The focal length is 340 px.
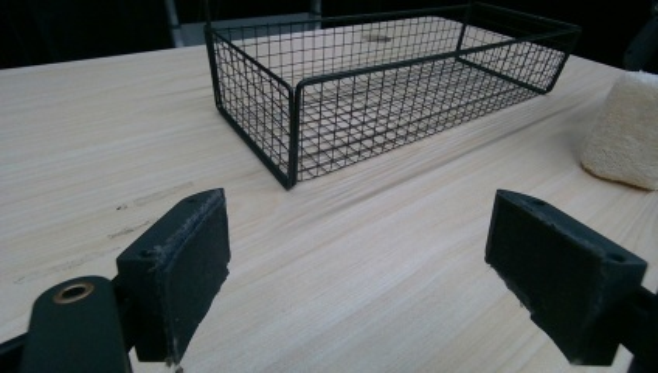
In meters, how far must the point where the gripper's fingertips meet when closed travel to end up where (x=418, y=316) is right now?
0.096

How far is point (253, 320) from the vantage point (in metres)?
0.172

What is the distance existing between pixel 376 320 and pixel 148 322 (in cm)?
13.2

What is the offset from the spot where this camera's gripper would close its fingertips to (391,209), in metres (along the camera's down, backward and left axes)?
(0.008, -0.128, -0.035)

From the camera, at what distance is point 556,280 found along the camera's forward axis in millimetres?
74

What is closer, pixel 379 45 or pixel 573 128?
pixel 573 128

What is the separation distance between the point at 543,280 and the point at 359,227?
0.495 feet

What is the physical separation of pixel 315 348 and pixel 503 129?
0.950 ft

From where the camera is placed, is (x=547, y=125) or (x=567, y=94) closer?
(x=547, y=125)

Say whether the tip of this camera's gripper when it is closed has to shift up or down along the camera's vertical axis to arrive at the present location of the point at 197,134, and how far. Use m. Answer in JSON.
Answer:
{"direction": "up", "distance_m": 0.055}

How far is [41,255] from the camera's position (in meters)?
0.196

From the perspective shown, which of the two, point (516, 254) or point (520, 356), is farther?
point (520, 356)

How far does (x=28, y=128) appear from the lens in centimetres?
29.8

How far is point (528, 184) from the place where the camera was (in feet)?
0.891

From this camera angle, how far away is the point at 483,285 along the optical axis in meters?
0.194

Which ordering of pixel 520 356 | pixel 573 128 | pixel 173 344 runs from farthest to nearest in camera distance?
1. pixel 573 128
2. pixel 520 356
3. pixel 173 344

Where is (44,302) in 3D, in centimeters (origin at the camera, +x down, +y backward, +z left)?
(2.0, -5.7, 4.9)

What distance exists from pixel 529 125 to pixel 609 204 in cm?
12.2

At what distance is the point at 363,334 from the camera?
0.169m

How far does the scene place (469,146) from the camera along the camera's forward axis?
31.1 cm

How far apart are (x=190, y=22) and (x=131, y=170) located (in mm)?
1634

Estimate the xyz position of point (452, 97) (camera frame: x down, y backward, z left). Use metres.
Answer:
(-0.105, -0.394, -0.144)

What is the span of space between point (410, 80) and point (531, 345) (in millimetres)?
337

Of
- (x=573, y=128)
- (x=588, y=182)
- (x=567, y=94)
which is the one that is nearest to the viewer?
(x=588, y=182)

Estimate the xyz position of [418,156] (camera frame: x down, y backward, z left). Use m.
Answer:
(-0.027, -0.294, -0.078)

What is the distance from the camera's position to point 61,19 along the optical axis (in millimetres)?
1103

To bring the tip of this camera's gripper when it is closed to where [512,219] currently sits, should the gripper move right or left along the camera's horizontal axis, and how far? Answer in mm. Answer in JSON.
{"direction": "right", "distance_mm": 38}
